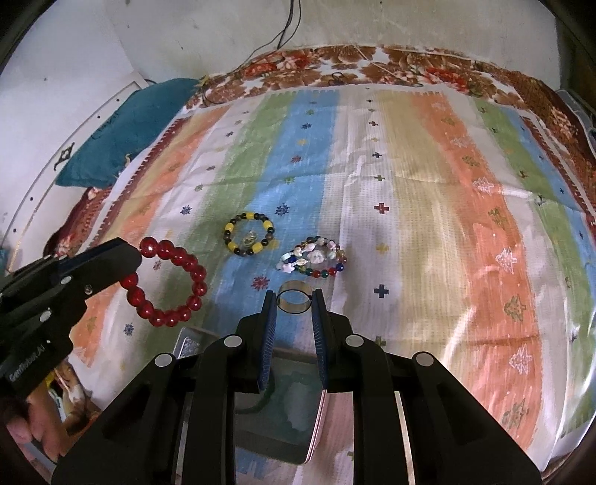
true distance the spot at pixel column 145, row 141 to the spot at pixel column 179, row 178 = 15.1 in
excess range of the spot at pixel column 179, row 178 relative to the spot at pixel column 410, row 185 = 5.9 in
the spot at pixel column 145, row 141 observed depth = 24.1 in
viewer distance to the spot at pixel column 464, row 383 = 6.0 in
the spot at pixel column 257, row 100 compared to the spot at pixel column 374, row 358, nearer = The spot at pixel column 374, row 358
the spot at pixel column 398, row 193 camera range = 11.5 in
